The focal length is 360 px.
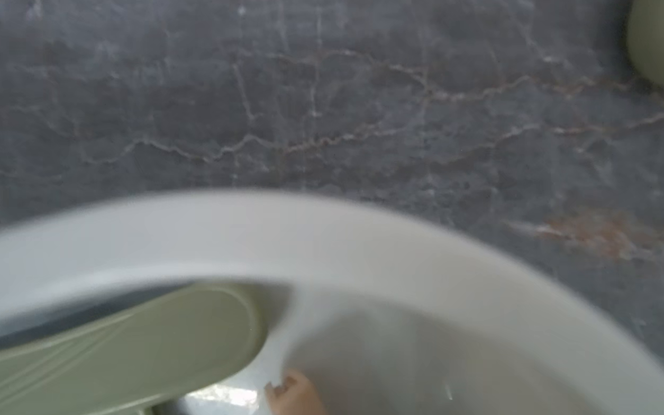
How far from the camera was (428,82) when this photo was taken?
8.8cm

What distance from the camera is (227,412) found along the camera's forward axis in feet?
0.299

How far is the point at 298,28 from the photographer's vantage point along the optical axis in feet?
0.294

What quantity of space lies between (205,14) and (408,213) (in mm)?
67

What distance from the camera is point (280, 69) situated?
9.1 cm

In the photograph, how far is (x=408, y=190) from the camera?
90mm

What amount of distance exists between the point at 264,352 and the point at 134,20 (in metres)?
0.082

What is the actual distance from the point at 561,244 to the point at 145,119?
11.0 centimetres

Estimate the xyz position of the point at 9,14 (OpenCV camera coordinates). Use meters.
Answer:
(-0.078, -0.043, 0.095)

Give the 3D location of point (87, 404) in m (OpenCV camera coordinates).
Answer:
(-0.055, 0.041, 0.081)

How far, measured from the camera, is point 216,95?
0.092 m

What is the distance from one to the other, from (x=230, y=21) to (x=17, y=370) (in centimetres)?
8.8

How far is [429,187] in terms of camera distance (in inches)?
3.52

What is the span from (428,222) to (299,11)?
57mm

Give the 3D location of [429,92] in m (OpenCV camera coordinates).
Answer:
(0.024, -0.026, 0.088)

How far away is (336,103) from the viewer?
0.090 meters

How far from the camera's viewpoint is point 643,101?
0.277ft

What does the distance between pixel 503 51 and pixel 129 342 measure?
0.355 feet
